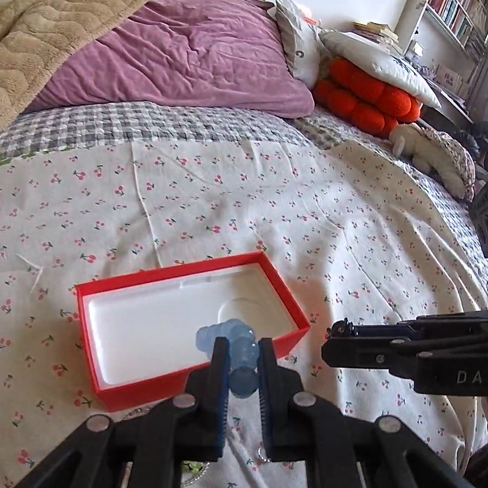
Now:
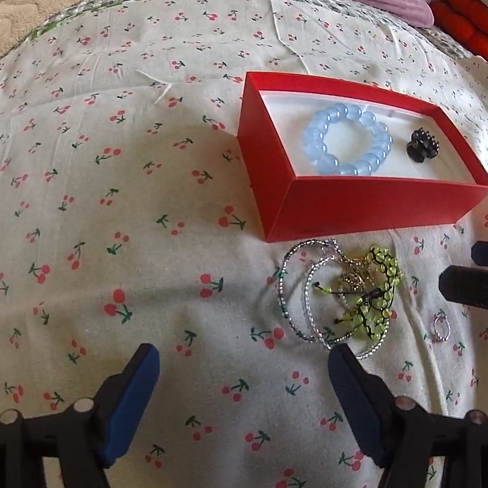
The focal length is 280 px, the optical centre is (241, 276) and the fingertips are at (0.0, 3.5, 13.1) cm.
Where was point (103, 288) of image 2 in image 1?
[15, 448]
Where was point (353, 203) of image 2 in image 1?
[162, 387]
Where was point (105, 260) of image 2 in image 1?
[13, 429]
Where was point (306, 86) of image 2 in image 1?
[127, 282]
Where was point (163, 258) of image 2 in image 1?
[44, 431]
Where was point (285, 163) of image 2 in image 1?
[93, 377]
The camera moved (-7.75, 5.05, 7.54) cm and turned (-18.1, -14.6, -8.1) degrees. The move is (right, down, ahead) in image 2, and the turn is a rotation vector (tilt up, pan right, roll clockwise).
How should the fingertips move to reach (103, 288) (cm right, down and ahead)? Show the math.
Same point in image 1: (15, 448)
Lens distortion: too large to triangulate
Estimated depth ≈ 12.8 cm
Right of the camera ≈ -6.9 cm
Down from the camera ≈ 0.6 cm
Offset = (right, down, depth) − fingertips = (-6.9, 0.6, 12.8) − (0.0, 3.5, 13.1) = (-6.9, -2.9, -0.3) cm
Between the fingers? no
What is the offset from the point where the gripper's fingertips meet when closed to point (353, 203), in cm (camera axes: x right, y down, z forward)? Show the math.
Same point in image 1: (162, 387)
Lens distortion: too large to triangulate
Estimated depth ≈ 13.3 cm
Right of the camera ≈ 5.8 cm
Down from the camera ≈ -3.8 cm
Offset = (right, down, depth) − fingertips = (5.8, -3.8, 13.3) − (0.0, 3.5, 13.1) = (5.8, -7.3, 0.2) cm
Between the fingers? no
